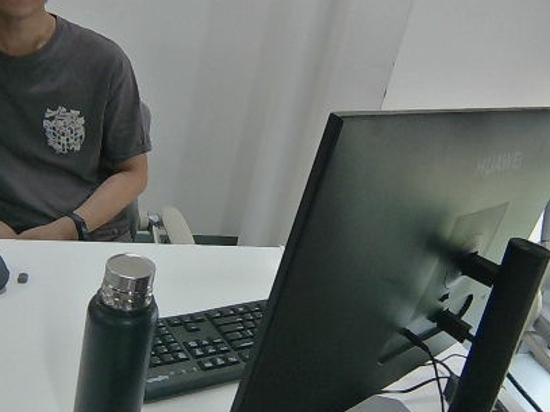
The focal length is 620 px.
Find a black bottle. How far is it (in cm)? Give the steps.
Location: (122, 311)
Endpoints: (82, 353), (146, 365)
Span in pixels = sqrt((146 - 82)^2 + (365 - 353)^2) = 65 px
True span ≈ 6.4 cm
Depth = focal length * true span / span in pixels = 620 * 6.4 / 65 = 61.0 cm
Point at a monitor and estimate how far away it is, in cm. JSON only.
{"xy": [410, 192], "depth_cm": 50.6}
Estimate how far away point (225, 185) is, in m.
2.552
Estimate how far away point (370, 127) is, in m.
0.431
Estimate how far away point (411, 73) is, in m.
1.831
